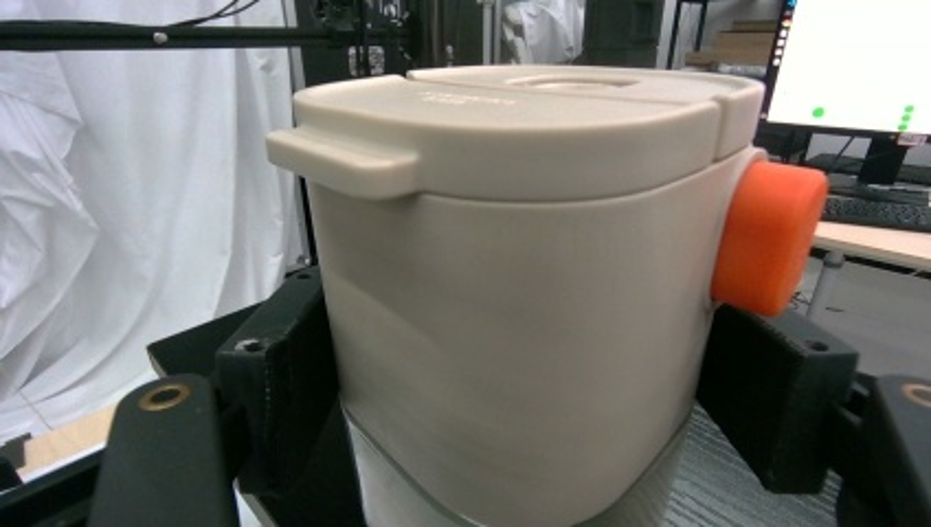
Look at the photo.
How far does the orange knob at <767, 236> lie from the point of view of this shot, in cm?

6.3 centimetres

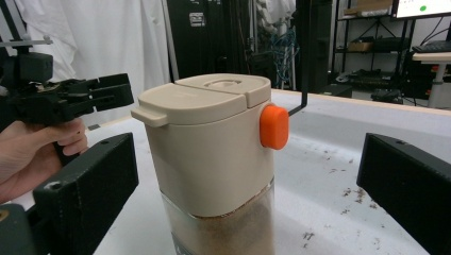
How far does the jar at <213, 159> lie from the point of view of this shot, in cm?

9.7 centimetres

